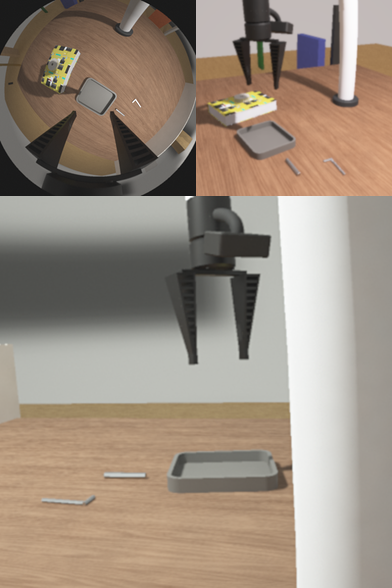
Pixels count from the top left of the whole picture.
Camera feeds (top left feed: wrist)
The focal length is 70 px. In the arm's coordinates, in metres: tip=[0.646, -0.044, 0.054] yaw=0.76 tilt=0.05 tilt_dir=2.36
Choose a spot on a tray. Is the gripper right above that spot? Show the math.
Tray: pixel (96, 97)
Where the gripper would land: (95, 96)
Error right in the image ~ 0.001 m
Error up in the image ~ -0.001 m
Image right, in the arm's axes = (cos(yaw), sin(yaw)) = (cos(0.76), sin(0.76)) = (0.725, 0.689)
Image up, in the arm's axes = (-sin(yaw), cos(yaw)) = (-0.689, 0.725)
Move = error right * image right + error up * image up = 0.001 * (0.725, 0.689) + (-0.001) * (-0.689, 0.725) = (0.001, 0.000) m
Target = tip + move = (0.646, -0.044) + (0.001, 0.000) = (0.647, -0.044) m
Length of the move = sqrt(0.001**2 + 0.000**2) = 0.001 m
Lined up (within 0.02 m)? 0.001 < 0.02, so yes
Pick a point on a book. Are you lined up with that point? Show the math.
Book: pixel (63, 69)
Where the gripper would land: (95, 96)
Error right in the image ~ -0.119 m
Error up in the image ~ 0.112 m
Image right, in the arm's axes = (cos(yaw), sin(yaw)) = (cos(0.76), sin(0.76)) = (0.725, 0.689)
Image up, in the arm's axes = (-sin(yaw), cos(yaw)) = (-0.689, 0.725)
Move = error right * image right + error up * image up = -0.119 * (0.725, 0.689) + 0.112 * (-0.689, 0.725) = (-0.163, -0.001) m
Target = tip + move = (0.646, -0.044) + (-0.163, -0.001) = (0.483, -0.045) m
Length of the move = sqrt((-0.163)**2 + (-0.001)**2) = 0.163 m
Lined up (within 0.02 m)? 0.163 >= 0.02, so no
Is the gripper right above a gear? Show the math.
Gear: pixel (55, 64)
Where the gripper would land: (95, 96)
Error right in the image ~ -0.151 m
Error up in the image ~ 0.134 m
Image right, in the arm's axes = (cos(yaw), sin(yaw)) = (cos(0.76), sin(0.76)) = (0.725, 0.689)
Image up, in the arm's axes = (-sin(yaw), cos(yaw)) = (-0.689, 0.725)
Move = error right * image right + error up * image up = -0.151 * (0.725, 0.689) + 0.134 * (-0.689, 0.725) = (-0.202, -0.007) m
Target = tip + move = (0.646, -0.044) + (-0.202, -0.007) = (0.444, -0.051) m
Length of the move = sqrt((-0.202)**2 + (-0.007)**2) = 0.202 m
Lined up (within 0.02 m)? 0.202 >= 0.02, so no
